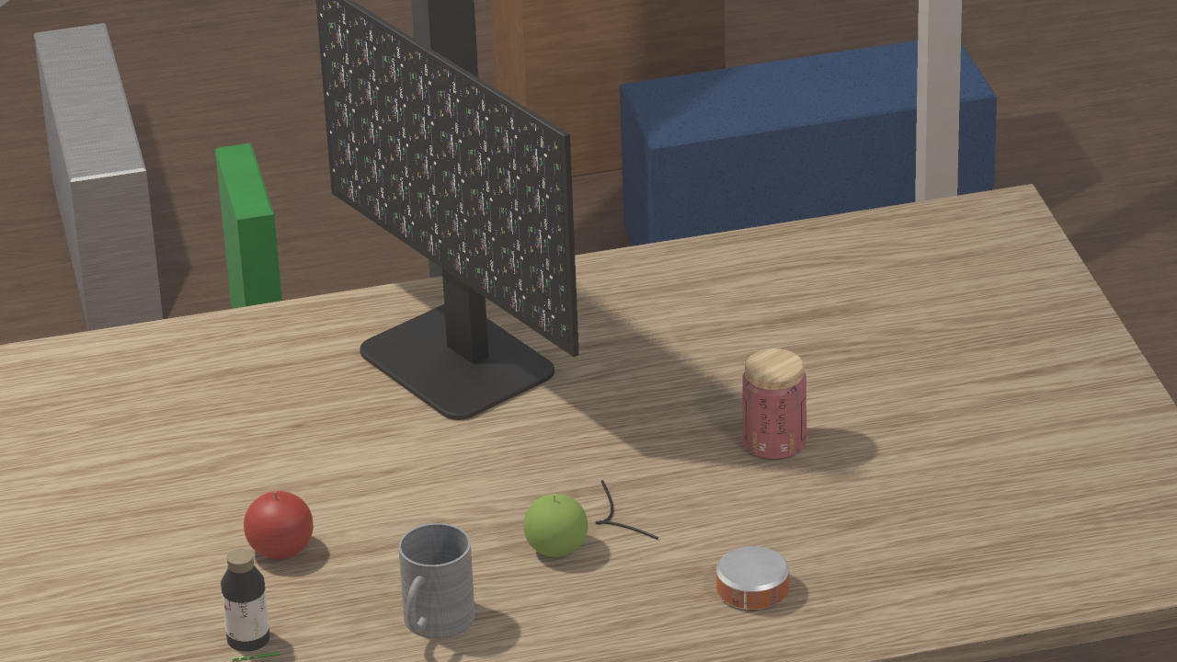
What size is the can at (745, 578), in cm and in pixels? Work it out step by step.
Actual span: about 8.4 cm
Endpoints: (716, 578), (789, 578)
Span in the image = 789 - 716 = 73 px
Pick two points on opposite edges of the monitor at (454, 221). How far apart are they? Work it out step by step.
Actual span: about 46.7 cm
Endpoints: (441, 55), (471, 416)
Span in the image = sqrt((471 - 441)^2 + (416 - 55)^2) = 362 px
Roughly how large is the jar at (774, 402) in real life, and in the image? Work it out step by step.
Actual span: about 13.5 cm
Endpoints: (774, 348), (774, 459)
Span in the image = 459 - 348 = 111 px
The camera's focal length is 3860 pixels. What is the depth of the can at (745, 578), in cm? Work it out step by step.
Distance from the camera = focal length * actual span / span in the image = 3860 * 8.4 / 73 = 444.2 cm
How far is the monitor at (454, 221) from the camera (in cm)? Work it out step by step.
Distance from the camera = focal length * actual span / span in the image = 3860 * 46.7 / 362 = 498.0 cm
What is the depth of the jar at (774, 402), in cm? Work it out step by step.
Distance from the camera = focal length * actual span / span in the image = 3860 * 13.5 / 111 = 469.5 cm
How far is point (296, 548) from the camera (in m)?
4.55
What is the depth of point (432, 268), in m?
6.19
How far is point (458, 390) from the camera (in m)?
4.85
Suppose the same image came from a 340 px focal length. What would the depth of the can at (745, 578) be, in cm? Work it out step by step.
Distance from the camera = focal length * actual span / span in the image = 340 * 8.4 / 73 = 39.1 cm
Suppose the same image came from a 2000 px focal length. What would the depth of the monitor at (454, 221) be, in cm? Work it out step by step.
Distance from the camera = focal length * actual span / span in the image = 2000 * 46.7 / 362 = 258.0 cm
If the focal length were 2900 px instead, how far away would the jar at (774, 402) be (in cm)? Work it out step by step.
Distance from the camera = focal length * actual span / span in the image = 2900 * 13.5 / 111 = 352.7 cm
